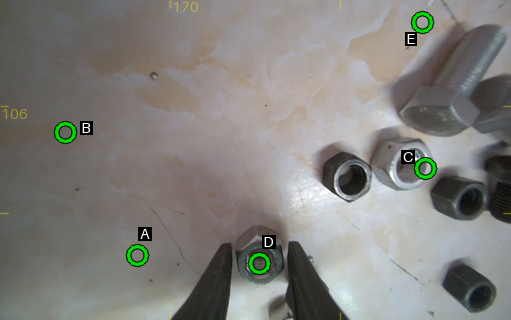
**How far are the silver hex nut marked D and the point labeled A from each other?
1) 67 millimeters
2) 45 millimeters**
1)

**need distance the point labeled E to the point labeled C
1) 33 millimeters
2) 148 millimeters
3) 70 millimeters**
3)

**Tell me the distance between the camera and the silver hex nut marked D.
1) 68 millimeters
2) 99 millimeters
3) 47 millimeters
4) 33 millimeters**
2)

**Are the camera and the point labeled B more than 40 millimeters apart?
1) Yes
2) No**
1)

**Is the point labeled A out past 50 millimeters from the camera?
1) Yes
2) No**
1)

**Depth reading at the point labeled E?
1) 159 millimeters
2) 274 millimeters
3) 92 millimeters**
3)

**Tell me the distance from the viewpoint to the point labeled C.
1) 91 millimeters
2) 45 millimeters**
1)

